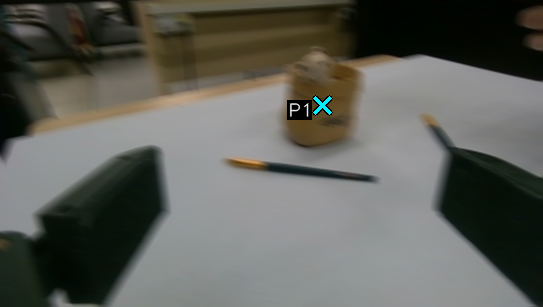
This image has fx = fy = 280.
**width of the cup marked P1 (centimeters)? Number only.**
7.3

